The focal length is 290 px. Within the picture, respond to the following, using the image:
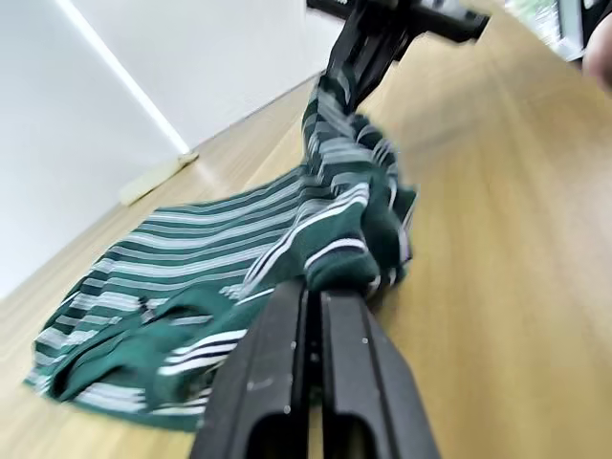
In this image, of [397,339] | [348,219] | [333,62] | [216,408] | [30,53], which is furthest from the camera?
[30,53]

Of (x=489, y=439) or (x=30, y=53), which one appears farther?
(x=30, y=53)

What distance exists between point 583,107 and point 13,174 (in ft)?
3.003

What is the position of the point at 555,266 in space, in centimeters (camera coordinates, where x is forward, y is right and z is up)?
(12.5, 10.6, -0.8)

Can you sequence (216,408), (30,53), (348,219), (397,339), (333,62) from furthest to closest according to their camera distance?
(30,53)
(333,62)
(397,339)
(348,219)
(216,408)

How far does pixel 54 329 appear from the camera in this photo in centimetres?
26.7

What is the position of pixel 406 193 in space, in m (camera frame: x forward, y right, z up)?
(0.139, 0.046, 0.026)

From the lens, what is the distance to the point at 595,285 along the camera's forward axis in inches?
4.42

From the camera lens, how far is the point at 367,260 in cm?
8.3

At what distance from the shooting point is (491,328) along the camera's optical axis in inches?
4.68

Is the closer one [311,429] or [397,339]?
[311,429]

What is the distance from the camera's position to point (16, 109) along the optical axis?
2.046 feet

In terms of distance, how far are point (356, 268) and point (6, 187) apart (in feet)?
2.730

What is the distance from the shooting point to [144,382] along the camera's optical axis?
14.8cm

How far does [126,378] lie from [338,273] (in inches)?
5.80

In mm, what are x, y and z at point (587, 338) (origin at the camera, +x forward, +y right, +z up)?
(101, 98, -32)

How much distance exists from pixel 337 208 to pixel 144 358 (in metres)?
0.134

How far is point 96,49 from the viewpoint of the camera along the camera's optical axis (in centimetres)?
79.2

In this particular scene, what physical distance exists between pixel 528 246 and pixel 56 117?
0.961 m

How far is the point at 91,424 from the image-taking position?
17.6cm

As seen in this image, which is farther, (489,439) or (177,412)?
(177,412)

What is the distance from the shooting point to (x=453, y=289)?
0.139 m

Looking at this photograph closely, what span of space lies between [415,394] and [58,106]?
981mm
